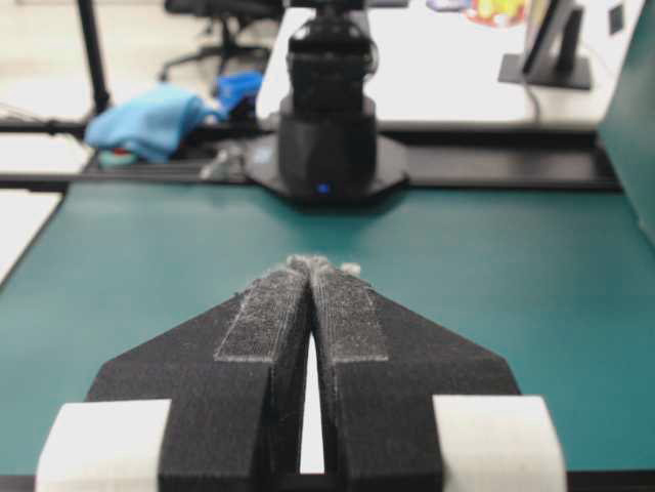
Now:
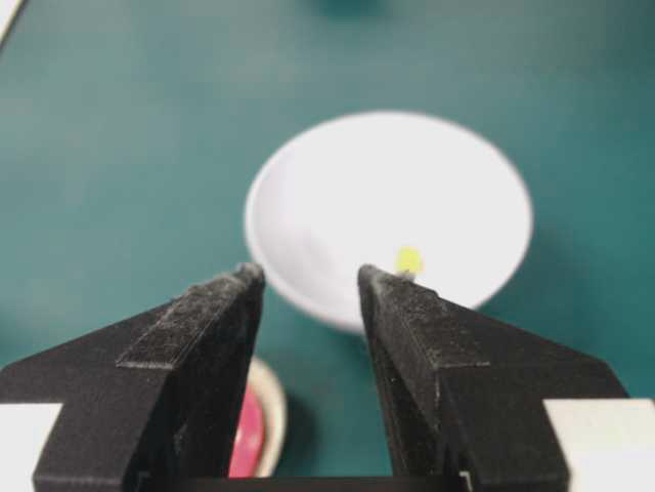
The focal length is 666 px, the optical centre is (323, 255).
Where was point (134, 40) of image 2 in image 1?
[142, 265]
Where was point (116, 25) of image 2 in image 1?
[127, 251]
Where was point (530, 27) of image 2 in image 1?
[480, 278]
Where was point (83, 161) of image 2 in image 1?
[84, 364]
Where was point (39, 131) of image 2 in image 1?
[47, 335]
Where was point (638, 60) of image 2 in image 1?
[571, 311]
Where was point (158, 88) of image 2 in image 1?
[158, 306]
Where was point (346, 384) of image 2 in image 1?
out of view
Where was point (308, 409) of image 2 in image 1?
out of view
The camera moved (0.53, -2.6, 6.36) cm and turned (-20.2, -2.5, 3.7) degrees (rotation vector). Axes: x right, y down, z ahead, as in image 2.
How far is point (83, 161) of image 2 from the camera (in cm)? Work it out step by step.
Match in image 1: (84, 364)
Lens distortion: small
With the camera's turn undone = (84, 364) rotated by (20.2, 2.5, -3.7) degrees = (116, 141)
Shift in x = 116 - 83 = 33 px
Pixels from centre = 116 - 323 = -207 px
Depth = (focal length * move right - pixels from centre * move ahead) / shift = (666 * 0.53 - (-207) * 6.36) / 33 = (352.98 - (-1316.52)) / 33 = 1669.5 / 33 = 50.6 cm
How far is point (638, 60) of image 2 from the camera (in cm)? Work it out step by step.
Match in image 1: (571, 311)
Lens distortion: small
With the camera's turn undone = (571, 311) rotated by (20.2, 2.5, -3.7) degrees = (611, 52)
Shift in x = 611 - 638 = -27 px
Pixels from centre = 611 - 323 = 288 px
Depth = (focal length * move right - pixels from centre * move ahead) / shift = (666 * 0.53 - 288 * 6.36) / (-27) = (352.98 - 1831.68) / (-27) = -1478.7 / (-27) = 54.8 cm
